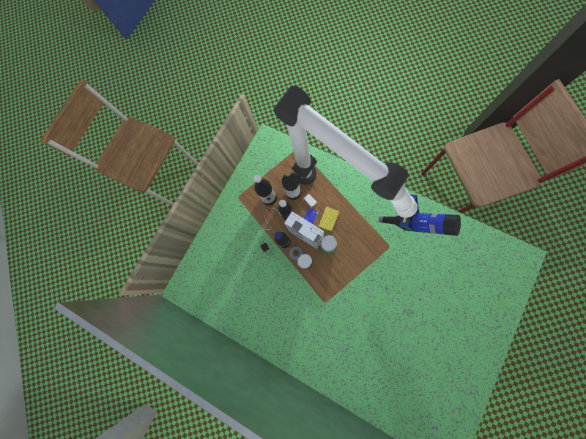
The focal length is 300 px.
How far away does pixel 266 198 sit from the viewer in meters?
1.393

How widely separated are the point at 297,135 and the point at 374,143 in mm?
1441

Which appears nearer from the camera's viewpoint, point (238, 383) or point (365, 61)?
point (238, 383)

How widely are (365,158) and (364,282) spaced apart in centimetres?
67.9

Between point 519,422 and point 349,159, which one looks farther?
point 519,422

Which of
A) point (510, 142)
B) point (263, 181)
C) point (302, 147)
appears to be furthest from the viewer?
point (510, 142)

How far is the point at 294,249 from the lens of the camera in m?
1.434

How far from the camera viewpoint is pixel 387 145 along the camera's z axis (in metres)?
2.322

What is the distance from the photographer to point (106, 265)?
232.0 cm

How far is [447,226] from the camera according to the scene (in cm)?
105.5

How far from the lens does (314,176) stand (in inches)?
58.51

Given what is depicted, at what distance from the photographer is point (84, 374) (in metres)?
2.161

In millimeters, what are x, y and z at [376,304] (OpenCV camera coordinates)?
(389, 392, 1367)

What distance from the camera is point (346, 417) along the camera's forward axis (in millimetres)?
1197

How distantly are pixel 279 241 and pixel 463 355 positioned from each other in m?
0.946

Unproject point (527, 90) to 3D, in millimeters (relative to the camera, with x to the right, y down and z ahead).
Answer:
(1250, -689, 1572)

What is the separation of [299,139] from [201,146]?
160.9 cm
